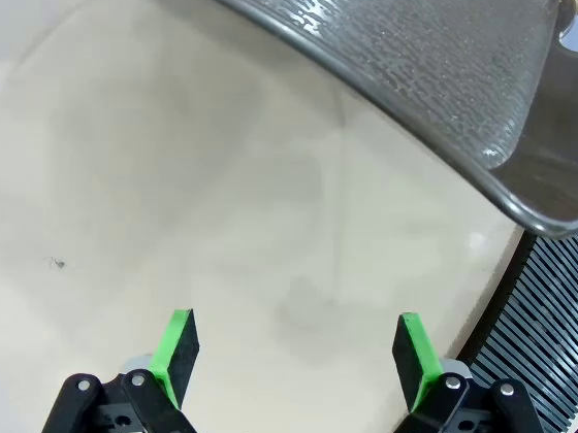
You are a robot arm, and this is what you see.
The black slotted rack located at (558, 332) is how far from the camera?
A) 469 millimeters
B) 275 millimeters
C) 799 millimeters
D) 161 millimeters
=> B
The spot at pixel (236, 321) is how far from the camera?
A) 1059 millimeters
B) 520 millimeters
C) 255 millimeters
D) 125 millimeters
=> C
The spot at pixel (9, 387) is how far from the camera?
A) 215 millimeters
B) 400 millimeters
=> A
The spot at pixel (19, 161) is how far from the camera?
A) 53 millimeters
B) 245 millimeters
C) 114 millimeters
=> B
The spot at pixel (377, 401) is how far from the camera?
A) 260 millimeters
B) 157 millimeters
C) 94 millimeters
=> A
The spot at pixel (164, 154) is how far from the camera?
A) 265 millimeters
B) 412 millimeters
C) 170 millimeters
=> A
